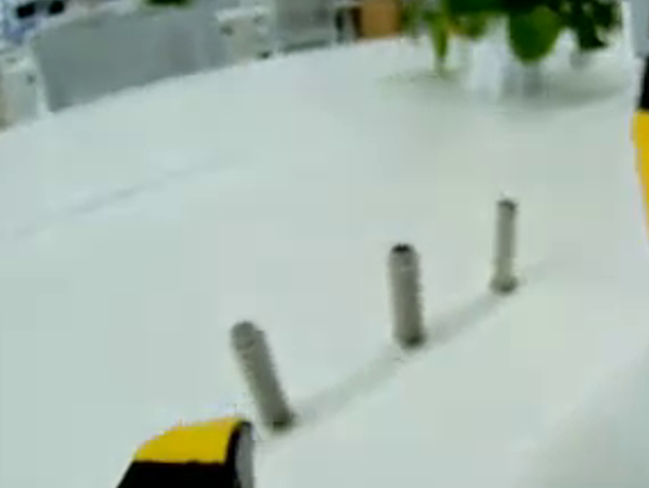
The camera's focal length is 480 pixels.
Who is nearer to the camera, the spot at (265, 470) or the spot at (256, 179)?
Should be the spot at (265, 470).

How far away from the viewer does the spot at (117, 418) sit (inches)?
Approximately 9.1 inches.

How far into the scene is the spot at (563, 160), counting from the camera (inches)?
17.0 inches or so.

What is the depth value of the spot at (349, 416) (inches)?
Somewhere near 8.6 inches.

Range to the spot at (636, 477) (inches)?
Roughly 6.0 inches.

What's the depth of the spot at (294, 297) in this frame (inches)?
About 12.0 inches from the camera.

What is the direct line distance between the spot at (117, 418) and the spot at (349, 416) (inches)?
Straight line: 5.0 inches.

